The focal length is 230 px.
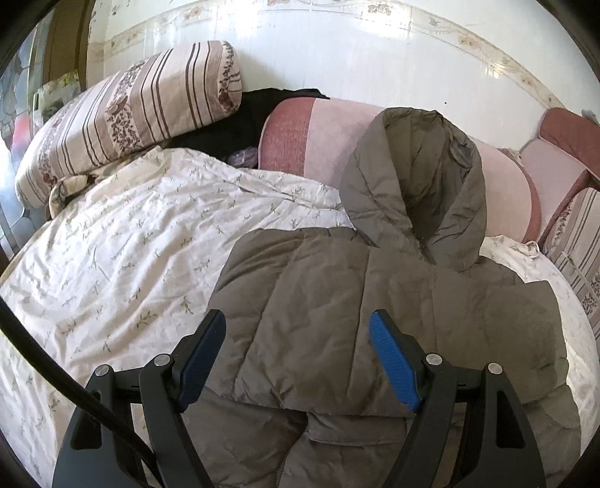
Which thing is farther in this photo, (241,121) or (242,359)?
(241,121)

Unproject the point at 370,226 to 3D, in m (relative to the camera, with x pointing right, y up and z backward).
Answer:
(0.098, 0.035, -0.305)

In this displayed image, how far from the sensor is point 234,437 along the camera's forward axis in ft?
0.37

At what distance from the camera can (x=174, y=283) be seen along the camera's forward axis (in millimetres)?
243

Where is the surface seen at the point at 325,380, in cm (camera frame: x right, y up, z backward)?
(1.7, -8.0, -12.8)

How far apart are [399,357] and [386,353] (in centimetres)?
1.3

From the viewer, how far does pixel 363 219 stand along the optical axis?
31.4cm

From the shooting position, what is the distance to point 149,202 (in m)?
0.35

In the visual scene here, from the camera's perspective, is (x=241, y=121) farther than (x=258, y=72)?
No

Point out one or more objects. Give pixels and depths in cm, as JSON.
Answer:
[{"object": "grey-brown padded hooded jacket", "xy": [375, 300], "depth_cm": 17.8}, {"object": "pink bolster", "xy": [311, 139], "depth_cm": 40.4}, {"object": "striped pillow", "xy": [124, 116], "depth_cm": 31.9}, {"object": "white floral bedsheet", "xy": [131, 255], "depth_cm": 26.3}]

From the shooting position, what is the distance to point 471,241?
282 mm

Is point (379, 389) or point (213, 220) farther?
point (213, 220)

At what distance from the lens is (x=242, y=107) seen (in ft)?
1.49

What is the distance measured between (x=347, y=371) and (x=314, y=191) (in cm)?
34.8

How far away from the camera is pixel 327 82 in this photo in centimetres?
53.7

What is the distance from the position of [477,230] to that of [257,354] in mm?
359

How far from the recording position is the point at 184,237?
1.013ft

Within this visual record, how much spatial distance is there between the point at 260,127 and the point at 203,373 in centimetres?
51.8
